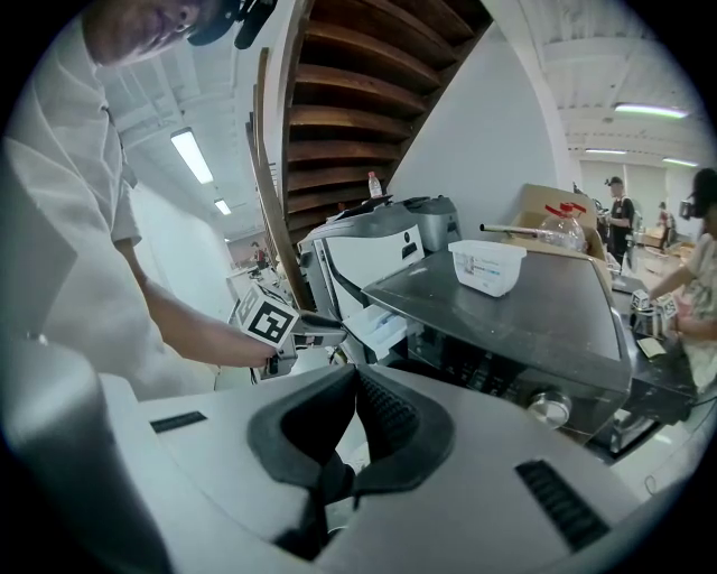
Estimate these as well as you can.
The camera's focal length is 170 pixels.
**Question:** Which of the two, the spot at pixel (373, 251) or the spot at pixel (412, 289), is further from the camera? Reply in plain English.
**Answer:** Of the pair the spot at pixel (373, 251) and the spot at pixel (412, 289), the one farther out is the spot at pixel (373, 251).

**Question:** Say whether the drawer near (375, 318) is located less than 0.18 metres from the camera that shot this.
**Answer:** no

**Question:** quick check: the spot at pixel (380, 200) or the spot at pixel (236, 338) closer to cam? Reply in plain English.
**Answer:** Measured from the camera, the closer of the spot at pixel (380, 200) and the spot at pixel (236, 338) is the spot at pixel (236, 338).

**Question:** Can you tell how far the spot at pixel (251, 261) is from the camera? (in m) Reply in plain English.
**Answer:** The camera depth at the spot at pixel (251, 261) is 4.233 metres.

